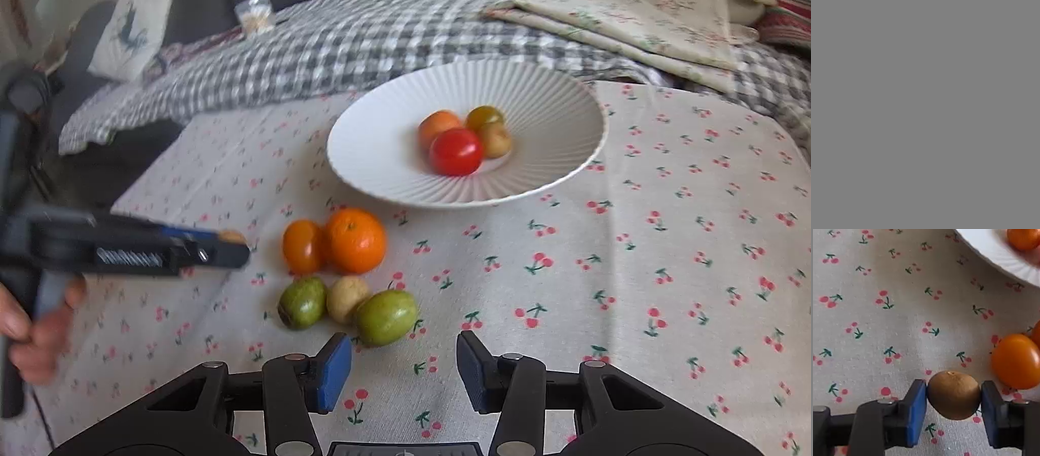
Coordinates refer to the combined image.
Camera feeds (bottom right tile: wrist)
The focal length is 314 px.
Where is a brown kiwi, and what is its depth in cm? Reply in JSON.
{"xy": [954, 395], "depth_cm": 13.8}
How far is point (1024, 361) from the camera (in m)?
0.19
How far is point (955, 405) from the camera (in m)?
0.14
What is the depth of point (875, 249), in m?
0.27
